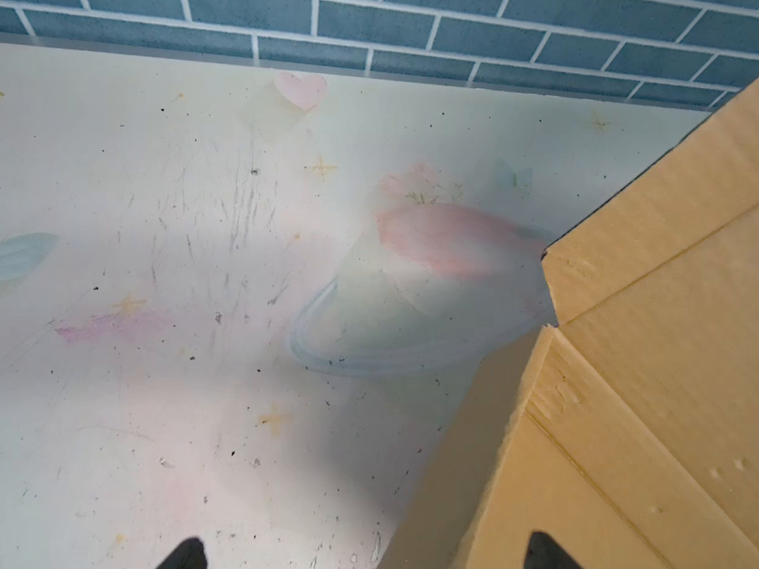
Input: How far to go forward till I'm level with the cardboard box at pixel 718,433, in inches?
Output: 4.3
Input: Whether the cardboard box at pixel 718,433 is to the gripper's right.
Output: yes
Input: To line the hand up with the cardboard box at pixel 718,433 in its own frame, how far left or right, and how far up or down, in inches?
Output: right by 7.8, then down by 2.5
